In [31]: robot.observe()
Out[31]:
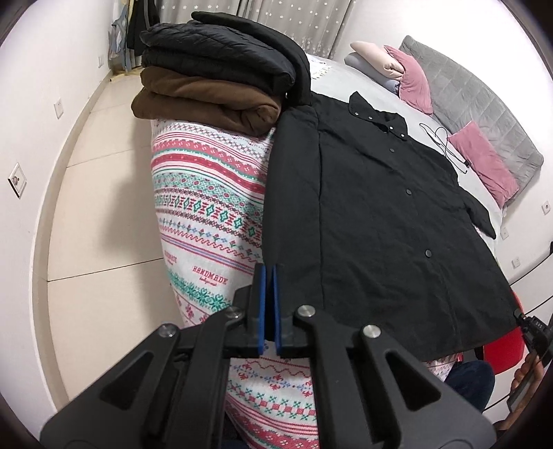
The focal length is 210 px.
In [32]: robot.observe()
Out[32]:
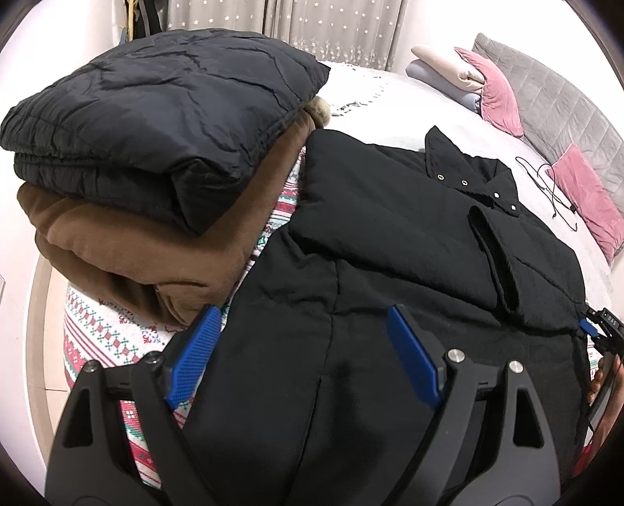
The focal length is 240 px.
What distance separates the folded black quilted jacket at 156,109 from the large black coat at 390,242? approximately 7.2 inches
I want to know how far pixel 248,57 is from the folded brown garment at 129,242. approximately 6.7 inches
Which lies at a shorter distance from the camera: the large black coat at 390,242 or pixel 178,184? pixel 178,184
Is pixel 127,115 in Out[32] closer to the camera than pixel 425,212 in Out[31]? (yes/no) yes
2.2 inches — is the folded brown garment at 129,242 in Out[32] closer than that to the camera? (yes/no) no
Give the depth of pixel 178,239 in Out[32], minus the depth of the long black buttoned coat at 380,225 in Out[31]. -5.8 inches
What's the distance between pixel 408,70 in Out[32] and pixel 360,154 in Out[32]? approximately 60.5 inches
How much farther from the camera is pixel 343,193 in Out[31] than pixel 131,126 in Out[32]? 7.7 inches
